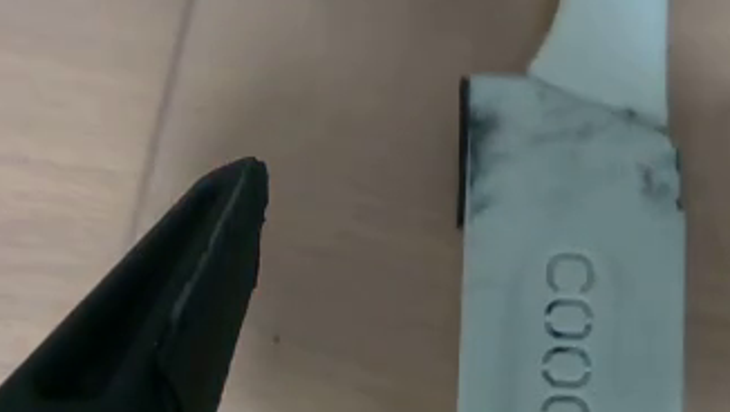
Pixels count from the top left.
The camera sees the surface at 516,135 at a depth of one hundred forty-six millimetres.
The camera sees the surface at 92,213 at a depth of one hundred sixty-six millimetres.
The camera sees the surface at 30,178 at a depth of one hundred sixty-nine millimetres.
